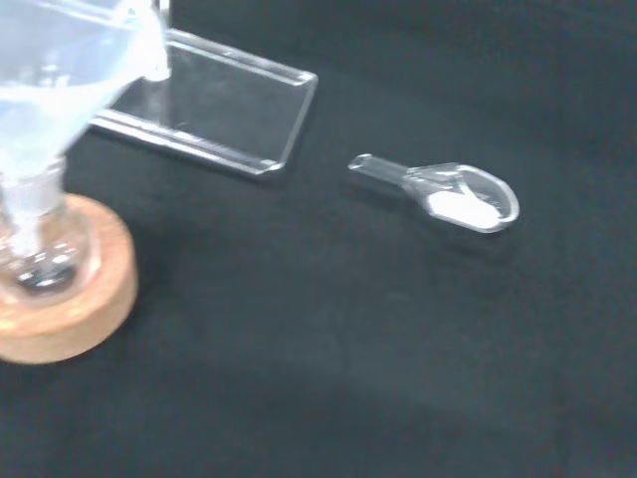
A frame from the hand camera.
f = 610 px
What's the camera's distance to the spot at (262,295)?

approximately 329 millimetres

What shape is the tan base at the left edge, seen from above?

Round, like a ring

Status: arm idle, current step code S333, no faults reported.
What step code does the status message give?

The step code is S333.

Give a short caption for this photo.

Lab glassware on a dark surface

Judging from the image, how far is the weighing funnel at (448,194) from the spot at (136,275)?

approximately 198 millimetres

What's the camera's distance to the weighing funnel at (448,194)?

approximately 391 millimetres

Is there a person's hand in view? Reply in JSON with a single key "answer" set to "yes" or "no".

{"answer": "no"}

